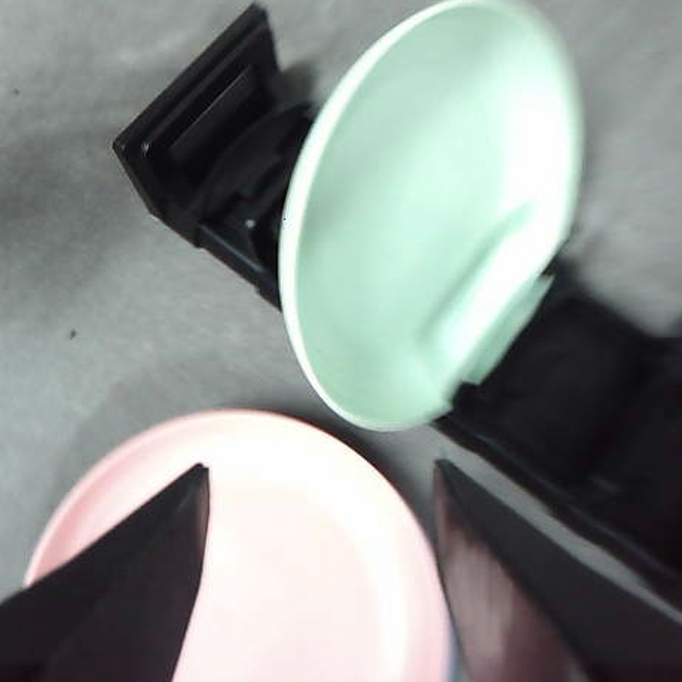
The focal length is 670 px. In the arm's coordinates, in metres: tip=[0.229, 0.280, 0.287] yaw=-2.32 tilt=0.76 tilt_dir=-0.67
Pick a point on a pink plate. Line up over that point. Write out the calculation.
Pink plate: pixel (318, 589)
Spot straight below the gripper: (351, 558)
Offset right in the picture ≈ -0.018 m
Offset up in the picture ≈ -0.015 m
Picture right, in the arm's axes = (cos(yaw), sin(yaw)) = (cos(-2.32), sin(-2.32)) = (-0.681, -0.732)
Picture up, in the arm's axes = (-sin(yaw), cos(yaw)) = (0.732, -0.681)
Move = offset right × picture right + offset up × picture up = -0.018 × (-0.681, -0.732) + (-0.015) × (0.732, -0.681) = (0.001, 0.023) m
New position = tip + move = (0.229, 0.280) + (0.001, 0.023) = (0.230, 0.303) m
Length of the move = √(0.001² + 0.023²) = 0.023 m
Lined up already (within 0.02 m)? 0.023 ≥ 0.02, so no
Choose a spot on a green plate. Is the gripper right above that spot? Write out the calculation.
Green plate: pixel (431, 202)
Spot straight below the gripper: (351, 558)
Offset right in the picture ≈ 0.043 m
Offset up in the picture ≈ 0.165 m
Picture right, in the arm's axes = (cos(yaw), sin(yaw)) = (cos(-2.32), sin(-2.32)) = (-0.681, -0.732)
Picture up, in the arm's axes = (-sin(yaw), cos(yaw)) = (0.732, -0.681)
Move = offset right × picture right + offset up × picture up = 0.043 × (-0.681, -0.732) + 0.165 × (0.732, -0.681) = (0.091, -0.144) m
New position = tip + move = (0.229, 0.280) + (0.091, -0.144) = (0.320, 0.136) m
Length of the move = √(0.091² + (-0.144)²) = 0.170 m
Lined up (within 0.02 m)? 0.170 ≥ 0.02, so no
